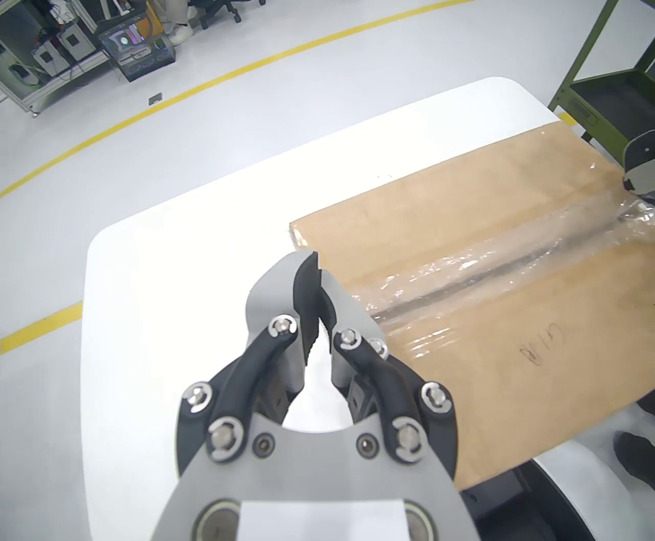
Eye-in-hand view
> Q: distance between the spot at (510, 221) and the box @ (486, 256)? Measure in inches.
around 1.8in
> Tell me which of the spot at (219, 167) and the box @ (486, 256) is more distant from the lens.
the spot at (219, 167)
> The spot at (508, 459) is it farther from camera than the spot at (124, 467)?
no
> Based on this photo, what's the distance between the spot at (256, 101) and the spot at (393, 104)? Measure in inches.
around 34.6in
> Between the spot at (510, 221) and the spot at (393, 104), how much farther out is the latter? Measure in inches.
around 46.1in
